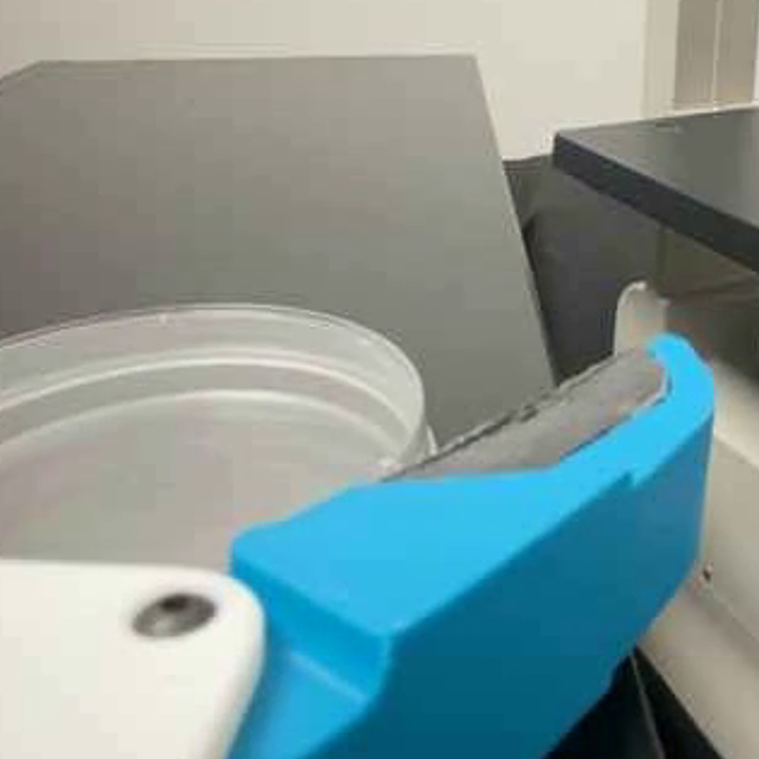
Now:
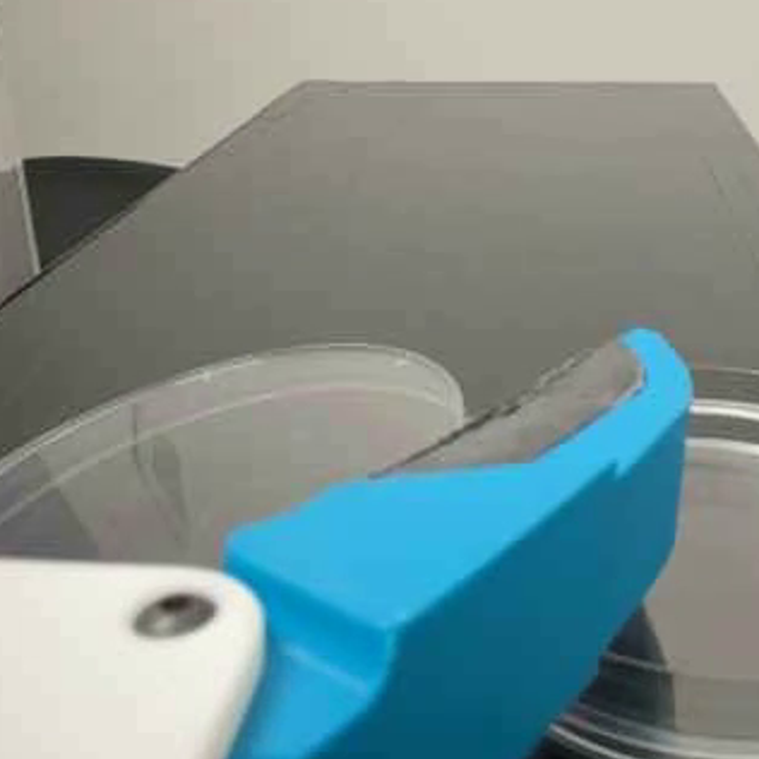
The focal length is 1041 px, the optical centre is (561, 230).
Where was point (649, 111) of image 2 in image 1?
[396, 82]
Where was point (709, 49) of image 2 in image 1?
[505, 26]
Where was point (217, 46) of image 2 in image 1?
out of view
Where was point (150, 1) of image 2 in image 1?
out of view
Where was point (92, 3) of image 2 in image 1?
out of view
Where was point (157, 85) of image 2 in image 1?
out of view
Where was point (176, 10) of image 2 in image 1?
out of view
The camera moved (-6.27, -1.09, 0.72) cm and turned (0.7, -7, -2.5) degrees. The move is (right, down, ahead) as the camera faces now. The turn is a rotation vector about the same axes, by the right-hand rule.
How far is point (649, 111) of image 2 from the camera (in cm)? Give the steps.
In image 1: (396, 82)
Lens distortion: small
Corrected for the turn = (396, 82) rotated by (-0.7, 7, 2.5) degrees = (531, 92)
Shift in x = 531 - 649 = -118 px
Pixels from centre = 531 - 561 = -30 px
Depth = (focal length * move right - pixels from centre * move ahead) / shift = (1041 * (-6.27) - (-30) * 0.72) / (-118) = (-6527.07 - (-21.6)) / (-118) = -6505.47 / (-118) = 55.1 cm
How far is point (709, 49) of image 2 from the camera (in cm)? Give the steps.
In image 1: (505, 26)
Lens distortion: small
Corrected for the turn = (505, 26) rotated by (-0.7, 7, 2.5) degrees = (641, 39)
Shift in x = 641 - 709 = -68 px
Pixels from centre = 641 - 561 = 80 px
Depth = (focal length * move right - pixels from centre * move ahead) / shift = (1041 * (-6.27) - 80 * 0.72) / (-68) = (-6527.07 - 57.6) / (-68) = -6584.67 / (-68) = 96.8 cm
